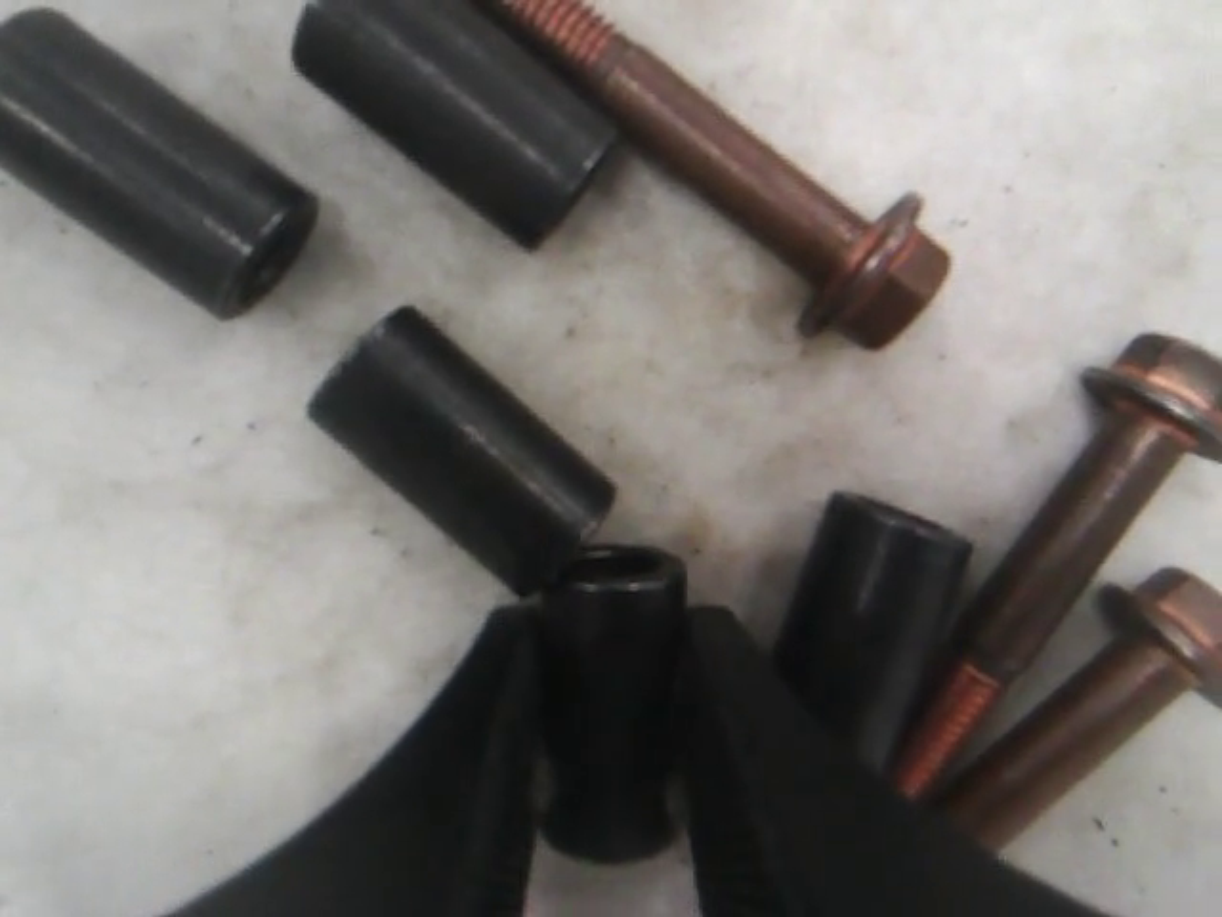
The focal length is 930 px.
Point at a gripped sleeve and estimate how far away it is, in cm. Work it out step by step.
Pixel: (613, 717)
Edges: (612, 545), (612, 862)
Apparent span = 862 - 545 = 317 px
True span ≈ 3.6 cm
Depth = focal length * true span / apparent span = 930 * 3.6 / 317 = 10.6 cm
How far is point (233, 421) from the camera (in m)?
0.114
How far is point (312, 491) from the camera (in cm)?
11.6
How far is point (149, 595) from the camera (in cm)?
11.5
